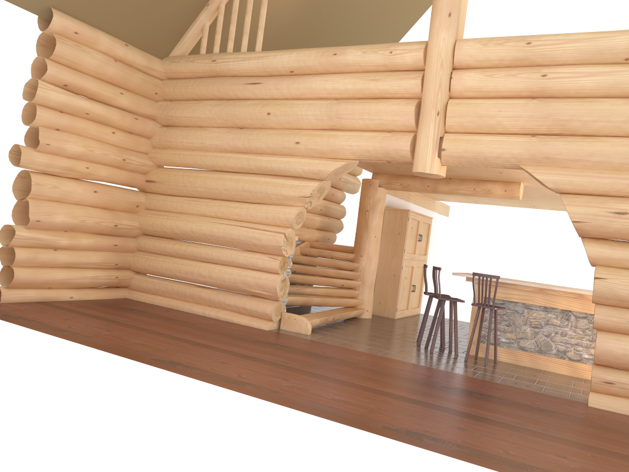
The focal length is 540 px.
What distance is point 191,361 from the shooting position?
5964 millimetres

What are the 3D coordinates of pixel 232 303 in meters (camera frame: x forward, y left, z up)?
(8.85, 1.33, -1.10)

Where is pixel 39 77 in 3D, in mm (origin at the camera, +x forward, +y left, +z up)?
(8224, 4150, 2388)

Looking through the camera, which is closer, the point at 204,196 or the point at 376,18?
the point at 204,196

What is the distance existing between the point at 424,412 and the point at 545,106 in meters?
4.10

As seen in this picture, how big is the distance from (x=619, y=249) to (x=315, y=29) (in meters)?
8.10

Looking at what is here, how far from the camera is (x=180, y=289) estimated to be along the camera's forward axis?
30.8 feet

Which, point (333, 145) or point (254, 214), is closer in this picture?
point (333, 145)

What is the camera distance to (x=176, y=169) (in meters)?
9.81

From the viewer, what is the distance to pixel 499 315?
28.1 ft

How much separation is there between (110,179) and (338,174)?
4.00 m

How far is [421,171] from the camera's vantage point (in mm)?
7413

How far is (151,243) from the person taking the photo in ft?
32.1

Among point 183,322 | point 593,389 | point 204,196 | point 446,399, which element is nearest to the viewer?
point 446,399

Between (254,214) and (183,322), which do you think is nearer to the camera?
(183,322)

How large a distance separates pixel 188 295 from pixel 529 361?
18.3 feet

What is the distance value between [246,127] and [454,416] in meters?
5.85

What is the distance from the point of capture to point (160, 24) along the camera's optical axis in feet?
30.8

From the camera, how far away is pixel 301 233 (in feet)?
37.6

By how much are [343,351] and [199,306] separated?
2.84m

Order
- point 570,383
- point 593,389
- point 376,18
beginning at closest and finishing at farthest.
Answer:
point 593,389
point 570,383
point 376,18

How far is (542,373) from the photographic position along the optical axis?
785cm

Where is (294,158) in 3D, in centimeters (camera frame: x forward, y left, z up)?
(853, 31, 121)
